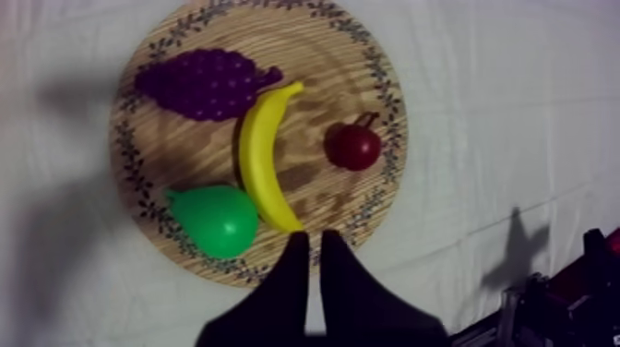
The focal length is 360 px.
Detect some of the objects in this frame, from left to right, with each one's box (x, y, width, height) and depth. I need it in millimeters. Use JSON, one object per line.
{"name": "round wooden plate", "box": [110, 0, 297, 286], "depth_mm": 385}
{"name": "purple grape bunch", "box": [135, 49, 148, 73], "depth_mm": 302}
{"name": "yellow banana", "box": [239, 82, 65, 151], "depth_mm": 333}
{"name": "red cherry", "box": [326, 114, 56, 58], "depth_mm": 354}

